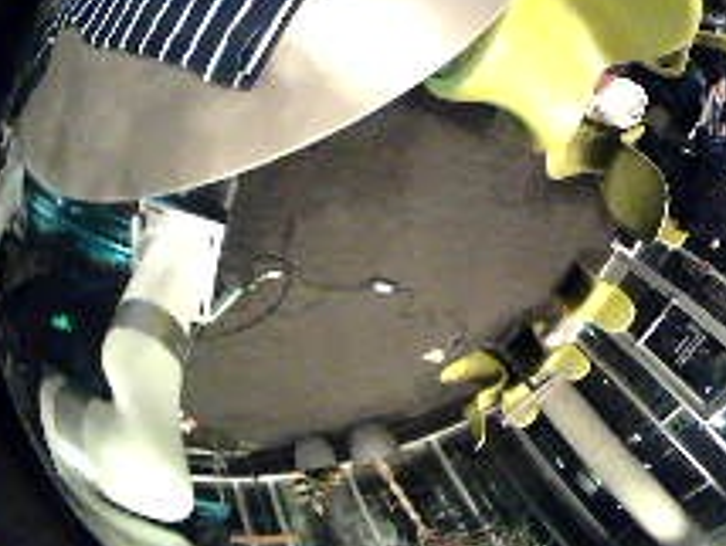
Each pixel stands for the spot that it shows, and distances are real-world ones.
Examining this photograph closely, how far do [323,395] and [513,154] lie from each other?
220.3cm

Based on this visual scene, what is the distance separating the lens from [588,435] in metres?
1.994

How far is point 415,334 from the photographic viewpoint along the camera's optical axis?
184.6 cm

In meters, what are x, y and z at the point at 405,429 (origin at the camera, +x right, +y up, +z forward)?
(0.445, -2.108, 3.194)

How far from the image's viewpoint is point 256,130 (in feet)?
0.742

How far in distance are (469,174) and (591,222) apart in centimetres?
160.1

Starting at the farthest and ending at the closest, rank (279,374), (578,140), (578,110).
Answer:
(279,374)
(578,140)
(578,110)

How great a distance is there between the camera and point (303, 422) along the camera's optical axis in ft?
7.603

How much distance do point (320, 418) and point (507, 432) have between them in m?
3.559

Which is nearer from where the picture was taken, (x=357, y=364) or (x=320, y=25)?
(x=320, y=25)

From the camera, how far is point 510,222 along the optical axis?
4.565 ft

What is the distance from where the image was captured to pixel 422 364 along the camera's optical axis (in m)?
2.173

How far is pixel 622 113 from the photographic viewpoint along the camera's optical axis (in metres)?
0.653

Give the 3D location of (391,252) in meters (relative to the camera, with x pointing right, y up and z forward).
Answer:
(0.146, 0.104, 1.326)

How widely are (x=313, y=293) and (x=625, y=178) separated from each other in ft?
5.476

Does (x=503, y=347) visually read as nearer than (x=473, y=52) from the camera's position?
No

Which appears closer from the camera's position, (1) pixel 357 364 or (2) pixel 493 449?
(1) pixel 357 364

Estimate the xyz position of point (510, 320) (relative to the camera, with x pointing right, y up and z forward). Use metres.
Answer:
(1.386, -0.510, 2.193)

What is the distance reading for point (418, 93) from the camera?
2.767ft

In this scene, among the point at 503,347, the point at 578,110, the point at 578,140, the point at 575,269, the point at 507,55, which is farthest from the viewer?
the point at 503,347

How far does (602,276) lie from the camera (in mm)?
2315

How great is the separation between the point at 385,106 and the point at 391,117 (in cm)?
5.0

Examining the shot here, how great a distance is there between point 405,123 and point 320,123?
0.847 m
